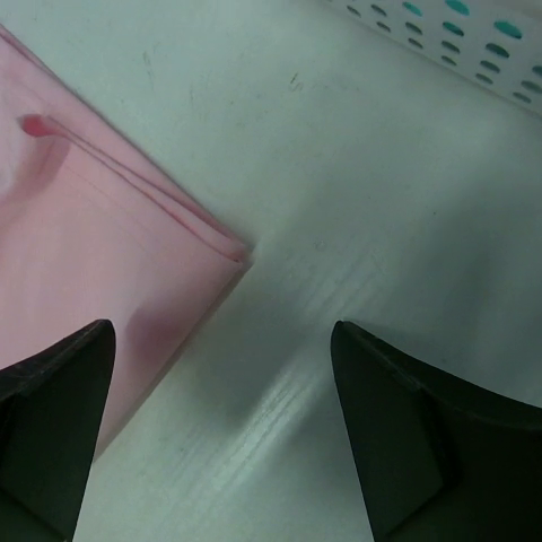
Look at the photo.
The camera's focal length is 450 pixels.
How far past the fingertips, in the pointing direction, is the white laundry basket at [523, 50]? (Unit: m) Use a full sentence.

The white laundry basket at [523, 50] lies ahead of the gripper tips, along the gripper axis, by 0.015 m.

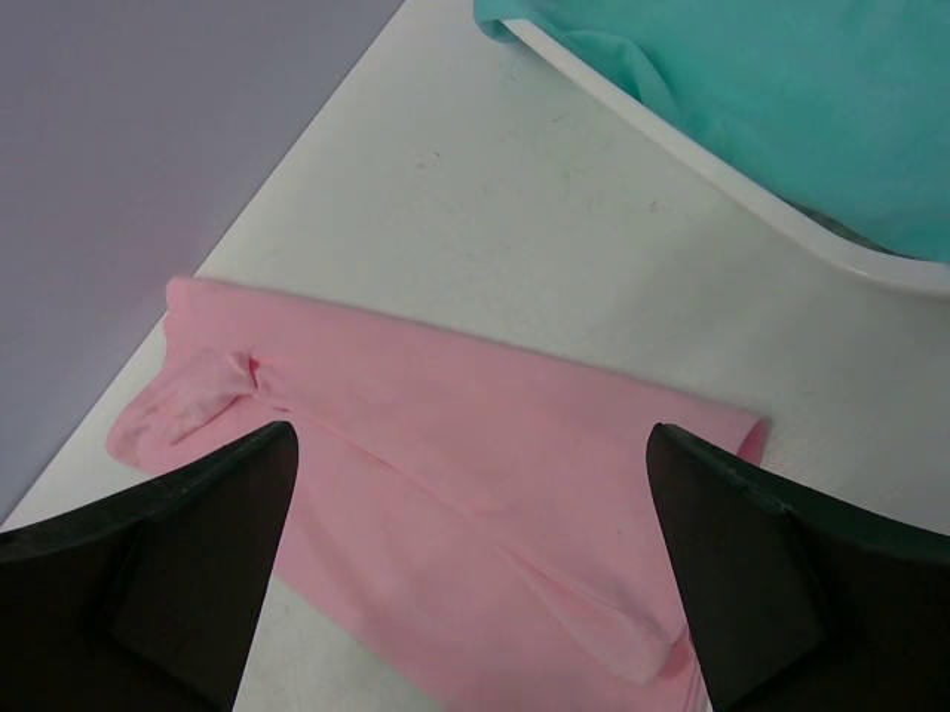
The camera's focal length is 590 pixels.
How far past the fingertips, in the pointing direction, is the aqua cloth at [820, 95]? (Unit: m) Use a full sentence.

The aqua cloth at [820, 95] lies ahead of the gripper tips, along the gripper axis, by 0.163 m.

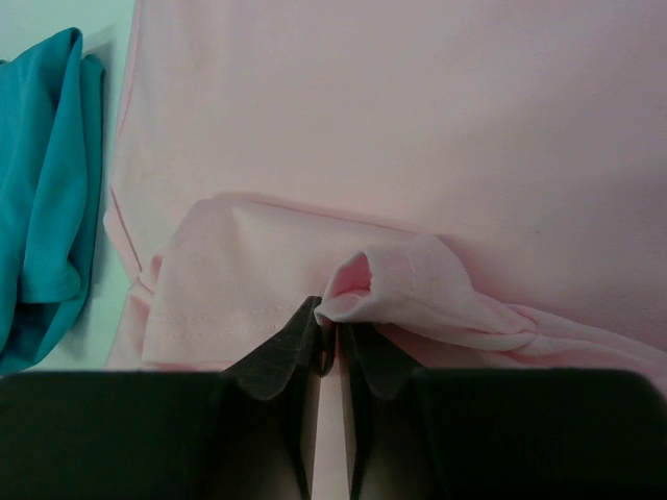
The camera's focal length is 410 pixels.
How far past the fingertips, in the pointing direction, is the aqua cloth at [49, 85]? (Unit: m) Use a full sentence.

The aqua cloth at [49, 85] lies ahead of the gripper tips, along the gripper axis, by 0.149 m.

